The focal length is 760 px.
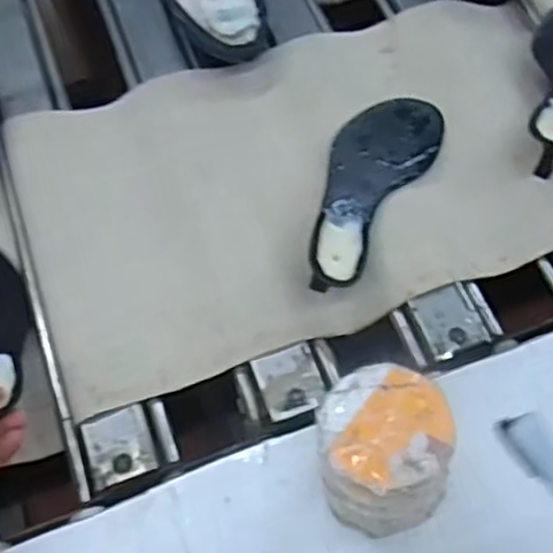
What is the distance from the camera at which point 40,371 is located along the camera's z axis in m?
0.613

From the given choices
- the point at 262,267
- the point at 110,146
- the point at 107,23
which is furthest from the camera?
the point at 107,23

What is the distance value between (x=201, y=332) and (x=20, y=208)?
206mm

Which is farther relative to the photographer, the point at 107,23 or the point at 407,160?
the point at 107,23

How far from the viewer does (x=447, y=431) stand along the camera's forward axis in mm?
419

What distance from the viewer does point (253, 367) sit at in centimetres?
57.8

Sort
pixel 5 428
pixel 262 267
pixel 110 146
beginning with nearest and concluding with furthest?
pixel 5 428 → pixel 262 267 → pixel 110 146

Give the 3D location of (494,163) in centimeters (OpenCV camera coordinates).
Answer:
(19.2, -9.9, 66.4)

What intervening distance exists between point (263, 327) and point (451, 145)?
242mm

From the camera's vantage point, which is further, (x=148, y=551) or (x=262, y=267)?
(x=262, y=267)

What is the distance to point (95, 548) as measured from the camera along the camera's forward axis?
483mm

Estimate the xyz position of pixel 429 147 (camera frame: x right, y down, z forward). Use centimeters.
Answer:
(13.5, -11.3, 67.0)

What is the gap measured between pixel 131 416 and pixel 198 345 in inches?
2.88

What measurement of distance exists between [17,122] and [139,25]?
0.509ft

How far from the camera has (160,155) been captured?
2.263ft

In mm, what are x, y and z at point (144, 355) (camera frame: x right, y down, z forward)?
(-100, 61, 590)

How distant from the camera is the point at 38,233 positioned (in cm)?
66.0

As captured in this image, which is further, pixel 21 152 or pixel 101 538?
pixel 21 152

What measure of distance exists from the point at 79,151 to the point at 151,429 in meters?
0.272

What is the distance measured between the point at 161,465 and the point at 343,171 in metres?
0.277

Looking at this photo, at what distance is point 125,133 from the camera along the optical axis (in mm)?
704

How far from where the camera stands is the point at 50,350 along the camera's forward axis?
0.610 metres

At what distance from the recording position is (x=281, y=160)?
2.219ft
